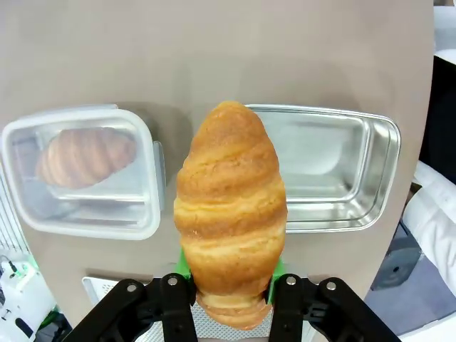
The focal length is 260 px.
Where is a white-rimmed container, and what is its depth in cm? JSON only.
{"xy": [119, 206], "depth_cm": 28.5}
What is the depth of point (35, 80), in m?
0.238
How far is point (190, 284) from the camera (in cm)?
10.9
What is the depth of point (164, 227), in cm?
32.0
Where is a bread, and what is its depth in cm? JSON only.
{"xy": [230, 203], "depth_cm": 10.3}
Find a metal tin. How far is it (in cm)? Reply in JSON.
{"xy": [338, 154], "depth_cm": 27.9}
